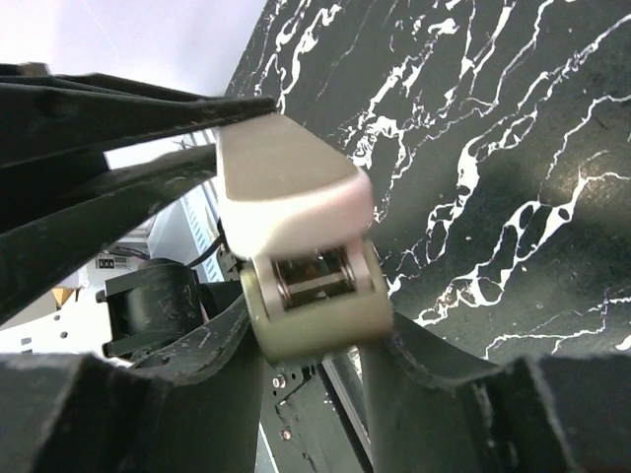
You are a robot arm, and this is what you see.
depth check: point (109,325) vs point (414,352), which is farther
Return JSON. -> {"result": "point (109,325)"}
Is it point (246,316) or point (97,183) that's farther from the camera? Return JSON. -> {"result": "point (97,183)"}
What distance is point (429,227) from the camera at in cm? Return JSON. -> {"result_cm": 27.5}
What's the camera's distance to point (495,67) in cm? Return JSON. -> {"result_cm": 23.9}
Please report the distance between the lens and point (440,306). In cm, please. Return JSON. -> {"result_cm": 26.9}
Q: distance between point (246,316) and point (440,306) in cm? Return JSON. -> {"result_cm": 19.7}
